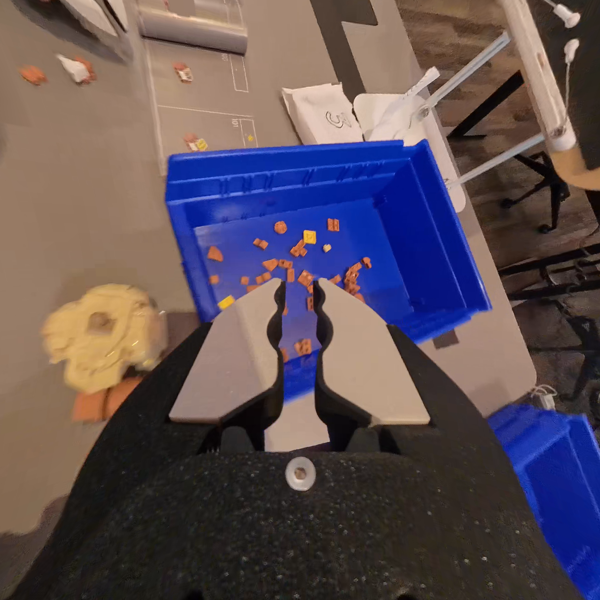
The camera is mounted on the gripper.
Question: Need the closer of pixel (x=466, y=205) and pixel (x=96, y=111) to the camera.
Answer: Pixel (x=96, y=111).

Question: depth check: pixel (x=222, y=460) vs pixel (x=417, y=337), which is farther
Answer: Pixel (x=417, y=337).

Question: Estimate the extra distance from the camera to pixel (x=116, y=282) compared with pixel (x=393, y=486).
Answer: About 21.3 cm.

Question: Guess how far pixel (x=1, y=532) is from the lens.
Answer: About 20.6 cm.

